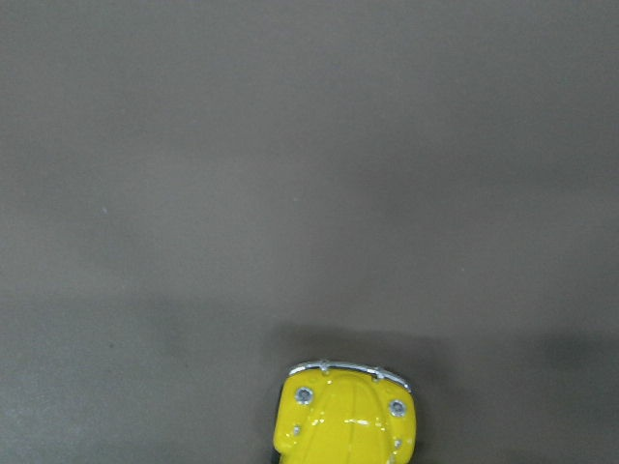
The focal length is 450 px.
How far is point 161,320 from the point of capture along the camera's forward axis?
165 millimetres

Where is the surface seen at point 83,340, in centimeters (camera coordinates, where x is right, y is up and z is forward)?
(-8.4, -4.0, 16.7)

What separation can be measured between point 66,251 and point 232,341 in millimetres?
67

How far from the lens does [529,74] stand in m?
0.142

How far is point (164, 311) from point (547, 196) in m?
0.140

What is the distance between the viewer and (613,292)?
16.2cm

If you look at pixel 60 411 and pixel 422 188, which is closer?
pixel 422 188

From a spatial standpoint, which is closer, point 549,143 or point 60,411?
point 549,143

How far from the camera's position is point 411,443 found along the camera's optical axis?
5.89 inches

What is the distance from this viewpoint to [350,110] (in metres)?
0.145

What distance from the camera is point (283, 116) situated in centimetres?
14.6

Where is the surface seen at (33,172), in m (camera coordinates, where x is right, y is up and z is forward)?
(-0.093, 0.021, 0.151)

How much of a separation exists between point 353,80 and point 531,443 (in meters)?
0.156

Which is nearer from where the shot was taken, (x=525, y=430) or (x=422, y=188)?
(x=422, y=188)

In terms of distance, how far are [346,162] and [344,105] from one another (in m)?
0.018

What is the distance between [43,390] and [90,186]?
8.4cm

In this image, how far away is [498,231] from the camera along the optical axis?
0.156 meters

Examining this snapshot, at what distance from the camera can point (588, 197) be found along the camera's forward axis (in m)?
0.153

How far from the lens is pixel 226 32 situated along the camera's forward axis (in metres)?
0.139

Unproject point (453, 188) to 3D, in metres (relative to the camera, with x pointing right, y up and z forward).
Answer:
(0.049, 0.015, 0.152)

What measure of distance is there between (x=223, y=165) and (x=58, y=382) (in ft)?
0.351
